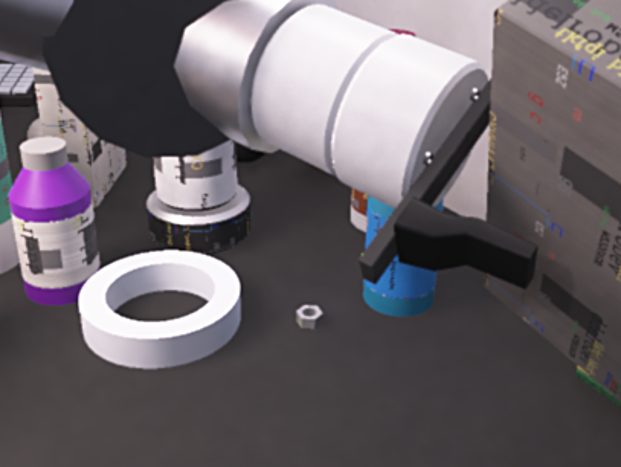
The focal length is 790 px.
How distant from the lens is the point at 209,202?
0.63 metres

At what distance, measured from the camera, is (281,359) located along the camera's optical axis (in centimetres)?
53.0

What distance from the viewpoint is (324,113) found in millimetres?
292

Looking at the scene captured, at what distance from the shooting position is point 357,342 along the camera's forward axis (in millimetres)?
547

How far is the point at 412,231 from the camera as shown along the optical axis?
269mm

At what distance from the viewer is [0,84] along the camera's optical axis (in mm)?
962

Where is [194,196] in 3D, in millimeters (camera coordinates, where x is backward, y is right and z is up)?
(-627, -91, 30)

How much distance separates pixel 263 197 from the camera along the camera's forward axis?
2.428 ft

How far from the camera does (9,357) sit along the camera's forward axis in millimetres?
529

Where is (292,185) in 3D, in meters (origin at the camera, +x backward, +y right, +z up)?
(-0.764, -0.018, 0.046)

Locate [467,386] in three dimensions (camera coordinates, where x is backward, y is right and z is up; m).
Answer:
(-0.508, 0.100, -0.097)

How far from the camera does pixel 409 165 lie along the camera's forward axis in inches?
10.96
